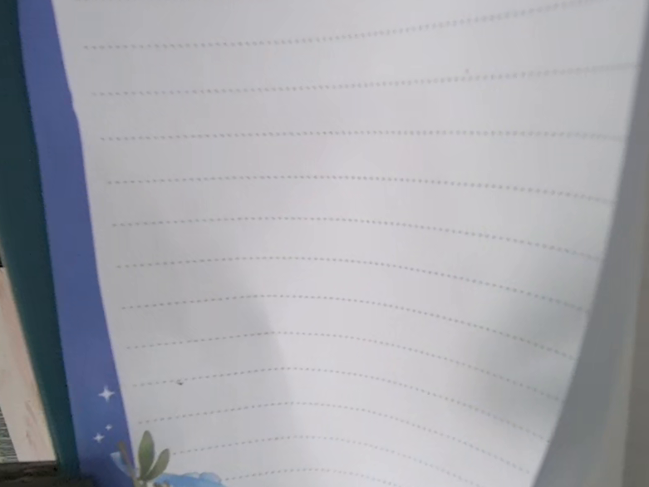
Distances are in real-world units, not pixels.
<question>How long would a straight line from point [479, 344] to point [536, 131] be?</question>
<answer>1.5 inches</answer>
<question>Which of point [305, 389] and point [479, 344] is the camera farther from?</question>
<answer>Point [305, 389]</answer>
<question>Distance from camera to point [8, 469]: does it exceed 2.5 inches? Answer yes or no.</question>
<answer>Yes</answer>
